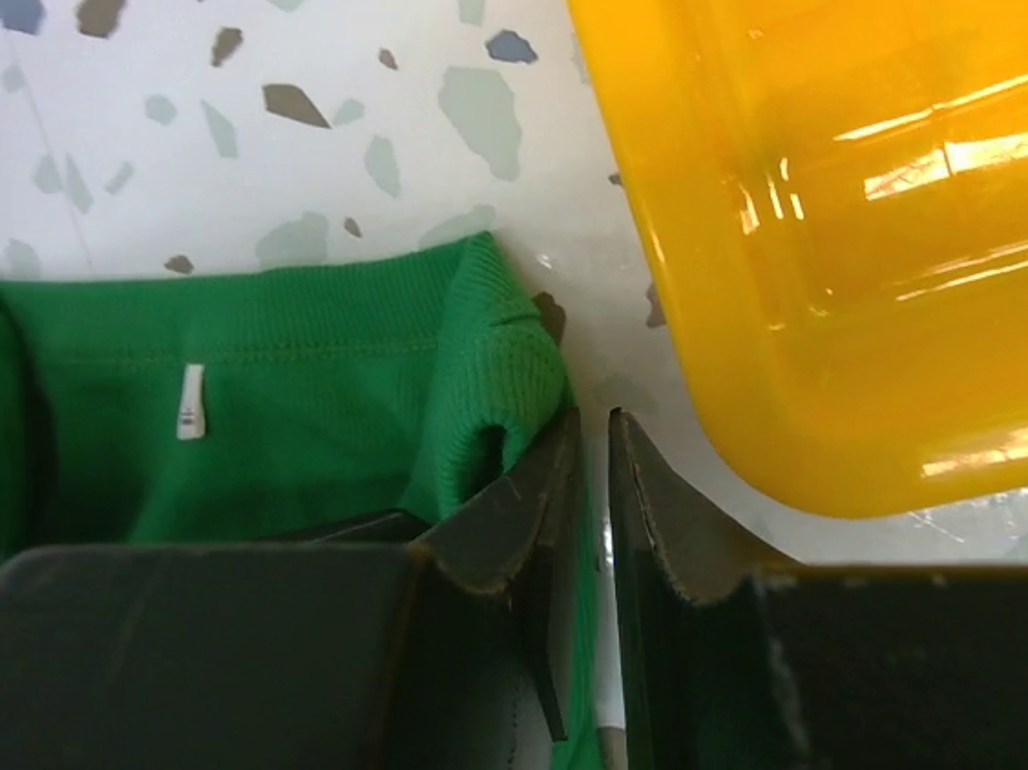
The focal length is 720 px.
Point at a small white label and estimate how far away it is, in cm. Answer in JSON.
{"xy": [192, 418], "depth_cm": 17.1}
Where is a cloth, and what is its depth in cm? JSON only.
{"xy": [378, 385], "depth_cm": 16.5}
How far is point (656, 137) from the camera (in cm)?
8.6
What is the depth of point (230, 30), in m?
0.165
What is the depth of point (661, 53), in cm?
8.5
